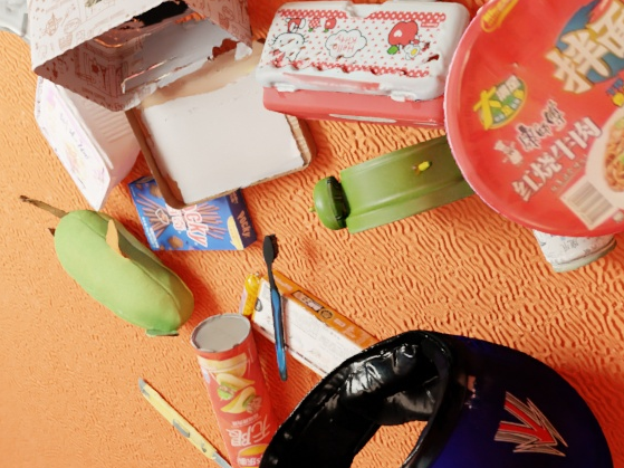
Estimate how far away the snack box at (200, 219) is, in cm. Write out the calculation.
Opposite edges: (137, 213), (249, 213)
True size parallel to the image plane ≈ 12.5 cm
Size in the image = 249 − 137 = 112 px
Focal length ≈ 1020 px
Depth = focal length × true size ÷ size in the image = 1020 × 12.5 ÷ 112 = 113.8 cm
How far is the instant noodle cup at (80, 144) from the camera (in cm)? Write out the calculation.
Opposite edges: (40, 78), (113, 188)
True size parallel to the image plane ≈ 14.6 cm
Size in the image = √((113 − 40)² + (188 − 78)²) = 132 px
Depth = focal length × true size ÷ size in the image = 1020 × 14.6 ÷ 132 = 112.8 cm
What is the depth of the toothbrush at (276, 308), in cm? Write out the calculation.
Opposite edges: (268, 235), (281, 379)
True size parallel to the image plane ≈ 15.6 cm
Size in the image = √((281 − 268)² + (379 − 235)²) = 145 px
Depth = focal length × true size ÷ size in the image = 1020 × 15.6 ÷ 145 = 109.7 cm
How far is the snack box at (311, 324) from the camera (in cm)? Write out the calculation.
Opposite edges: (256, 278), (358, 353)
True size parallel to the image plane ≈ 13.7 cm
Size in the image = √((358 − 256)² + (353 − 278)²) = 127 px
Depth = focal length × true size ÷ size in the image = 1020 × 13.7 ÷ 127 = 110.0 cm
